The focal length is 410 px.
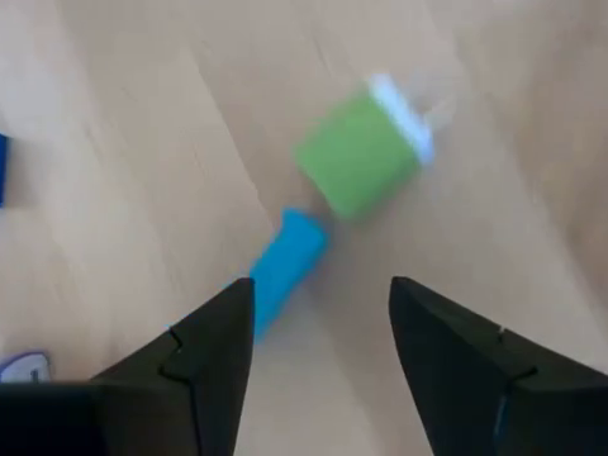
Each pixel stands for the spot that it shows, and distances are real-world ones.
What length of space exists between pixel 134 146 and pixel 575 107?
0.17m

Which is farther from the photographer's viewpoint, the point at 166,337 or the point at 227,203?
the point at 227,203

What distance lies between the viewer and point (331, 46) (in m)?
0.16

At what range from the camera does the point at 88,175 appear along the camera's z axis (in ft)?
0.58

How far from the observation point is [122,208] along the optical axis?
0.18 m

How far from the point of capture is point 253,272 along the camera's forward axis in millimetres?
147

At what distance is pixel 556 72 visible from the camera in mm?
150

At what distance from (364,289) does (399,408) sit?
0.05 metres

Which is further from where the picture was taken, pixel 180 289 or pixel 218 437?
pixel 180 289

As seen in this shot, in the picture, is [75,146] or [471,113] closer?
[471,113]

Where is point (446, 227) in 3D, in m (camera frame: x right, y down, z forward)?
(0.053, 0.000, 0.156)

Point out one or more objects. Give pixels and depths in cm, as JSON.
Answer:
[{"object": "green block", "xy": [360, 155], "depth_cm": 13.1}, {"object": "desk", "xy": [138, 103], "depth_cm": 17.4}]

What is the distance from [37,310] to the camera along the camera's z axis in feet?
0.60

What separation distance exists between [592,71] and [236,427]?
0.16 metres

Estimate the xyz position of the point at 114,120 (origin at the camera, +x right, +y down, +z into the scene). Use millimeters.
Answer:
(-83, -47, 176)

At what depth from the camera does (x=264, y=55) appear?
166 millimetres

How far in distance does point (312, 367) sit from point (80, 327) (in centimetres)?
10.5

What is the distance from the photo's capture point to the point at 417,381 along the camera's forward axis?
90 millimetres
